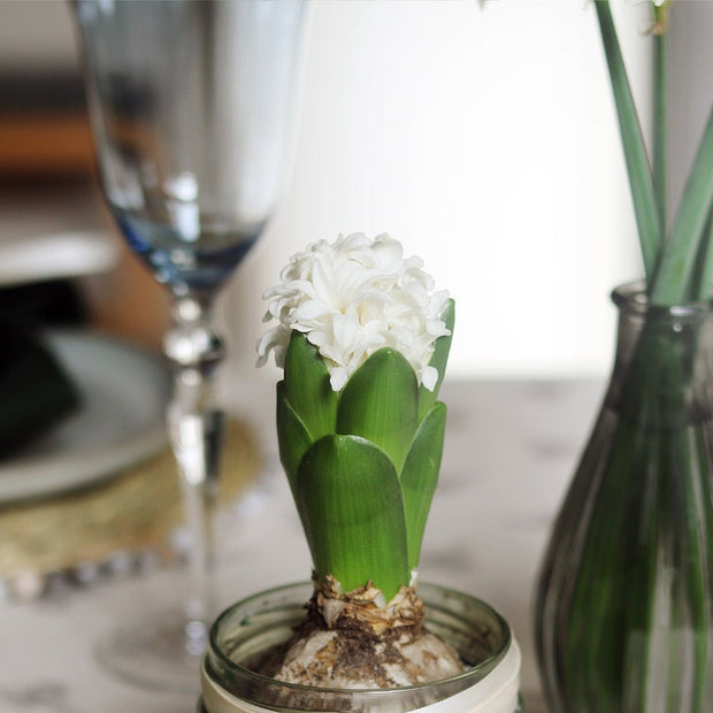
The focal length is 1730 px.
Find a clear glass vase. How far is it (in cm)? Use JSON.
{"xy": [290, 610], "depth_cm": 45.5}
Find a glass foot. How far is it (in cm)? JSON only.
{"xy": [156, 652], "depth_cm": 63.0}
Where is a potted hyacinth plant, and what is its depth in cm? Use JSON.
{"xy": [361, 504], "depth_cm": 41.1}
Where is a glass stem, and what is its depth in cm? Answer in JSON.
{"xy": [194, 449], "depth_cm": 65.2}
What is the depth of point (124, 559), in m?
0.690
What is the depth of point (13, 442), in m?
0.752
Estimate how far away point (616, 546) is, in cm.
48.9
